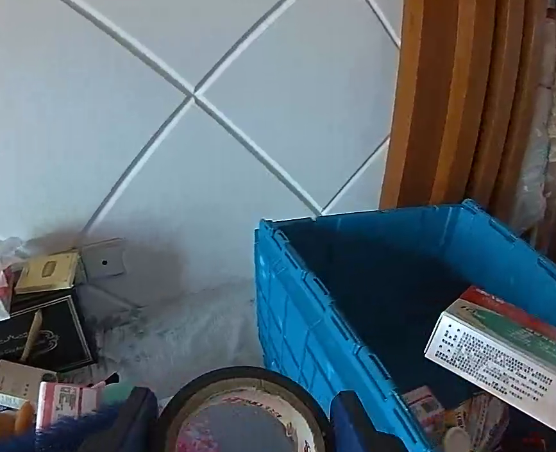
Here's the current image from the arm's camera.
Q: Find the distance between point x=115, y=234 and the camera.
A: 0.721 m
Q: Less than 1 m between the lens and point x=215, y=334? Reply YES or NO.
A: YES
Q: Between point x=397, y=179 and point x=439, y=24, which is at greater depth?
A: Point x=397, y=179
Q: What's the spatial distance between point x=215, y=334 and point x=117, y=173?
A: 0.369 m
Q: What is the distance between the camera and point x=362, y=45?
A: 0.797 m
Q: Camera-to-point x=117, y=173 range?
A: 0.676 m
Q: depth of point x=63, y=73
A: 0.552 m
